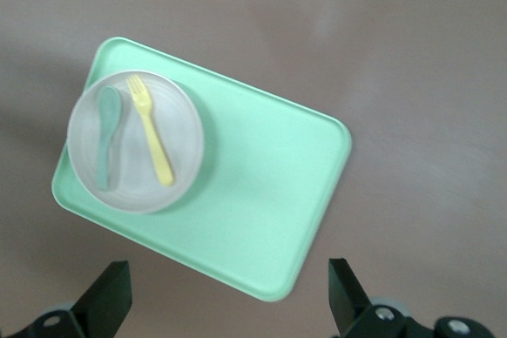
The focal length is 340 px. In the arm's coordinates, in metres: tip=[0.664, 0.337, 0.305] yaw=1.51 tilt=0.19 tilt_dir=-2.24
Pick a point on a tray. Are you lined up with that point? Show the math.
Tray: pixel (259, 194)
Where the gripper would land: (276, 184)
Offset right in the picture: about -0.025 m
Offset up in the picture: about -0.015 m
Picture right, in the arm's axes = (cos(yaw), sin(yaw)) = (cos(1.51), sin(1.51)) = (0.061, 0.998)
Picture up, in the arm's axes = (-sin(yaw), cos(yaw)) = (-0.998, 0.061)
Move = offset right * picture right + offset up * picture up = -0.025 * (0.061, 0.998) + (-0.015) * (-0.998, 0.061) = (0.013, -0.026) m
New position = tip + move = (0.664, 0.337) + (0.013, -0.026) = (0.677, 0.311) m
Length of the move = sqrt(0.013^2 + (-0.026)^2) = 0.029 m
Lined up (within 0.02 m)? 0.029 >= 0.02, so no
